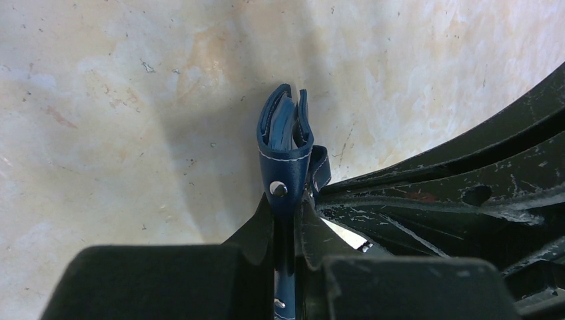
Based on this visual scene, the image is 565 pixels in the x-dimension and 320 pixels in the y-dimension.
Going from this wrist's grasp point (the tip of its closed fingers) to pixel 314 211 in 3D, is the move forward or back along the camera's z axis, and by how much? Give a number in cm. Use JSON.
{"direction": "back", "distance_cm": 3.8}

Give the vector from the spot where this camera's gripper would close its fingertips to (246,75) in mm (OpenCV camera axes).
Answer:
(-21, -63, 0)

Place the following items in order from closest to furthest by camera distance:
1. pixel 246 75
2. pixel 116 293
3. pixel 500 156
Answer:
pixel 116 293, pixel 500 156, pixel 246 75

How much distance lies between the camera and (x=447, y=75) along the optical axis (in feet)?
0.825

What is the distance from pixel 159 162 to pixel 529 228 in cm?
15.1

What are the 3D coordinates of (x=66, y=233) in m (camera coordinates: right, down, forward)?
(-0.095, 0.032, 0.123)

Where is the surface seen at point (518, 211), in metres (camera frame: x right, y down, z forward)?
(0.073, 0.016, 0.090)

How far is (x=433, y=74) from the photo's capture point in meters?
0.240

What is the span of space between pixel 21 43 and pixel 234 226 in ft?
0.324

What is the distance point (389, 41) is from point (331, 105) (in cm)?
6.6

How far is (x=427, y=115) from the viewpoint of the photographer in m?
0.250

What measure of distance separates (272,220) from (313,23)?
11.8 centimetres

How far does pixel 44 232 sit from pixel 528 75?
47.9cm

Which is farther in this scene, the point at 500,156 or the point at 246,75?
the point at 246,75

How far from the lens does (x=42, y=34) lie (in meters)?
0.103

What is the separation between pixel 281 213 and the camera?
0.108 meters

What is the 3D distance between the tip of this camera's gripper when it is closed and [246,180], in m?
0.030

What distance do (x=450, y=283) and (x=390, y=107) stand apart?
8.07 inches

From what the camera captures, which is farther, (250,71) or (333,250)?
(250,71)

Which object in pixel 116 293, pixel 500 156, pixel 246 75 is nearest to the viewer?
pixel 116 293

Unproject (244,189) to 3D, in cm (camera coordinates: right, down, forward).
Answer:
(-2.5, 1.7, 16.7)

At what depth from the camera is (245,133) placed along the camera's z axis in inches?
6.22

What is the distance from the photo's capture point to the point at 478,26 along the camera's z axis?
0.260 metres

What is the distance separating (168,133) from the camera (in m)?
0.136

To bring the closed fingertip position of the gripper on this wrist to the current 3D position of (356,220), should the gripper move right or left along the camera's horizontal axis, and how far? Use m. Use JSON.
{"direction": "right", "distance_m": 0.035}

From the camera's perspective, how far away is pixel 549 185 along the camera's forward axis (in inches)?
3.16

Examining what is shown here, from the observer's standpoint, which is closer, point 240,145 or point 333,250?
point 333,250
